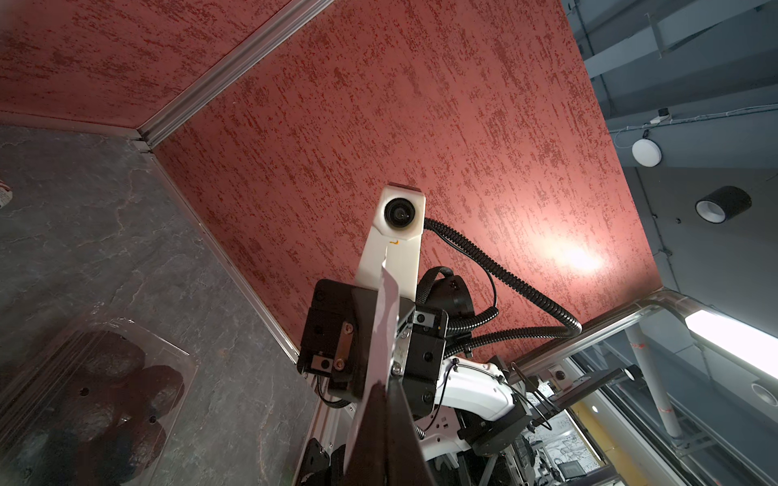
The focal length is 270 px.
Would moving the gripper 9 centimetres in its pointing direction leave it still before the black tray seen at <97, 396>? Yes
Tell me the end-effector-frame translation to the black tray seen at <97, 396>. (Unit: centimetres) Left by 30 centimetres / down by 17 centimetres / forward by 12 centimetres
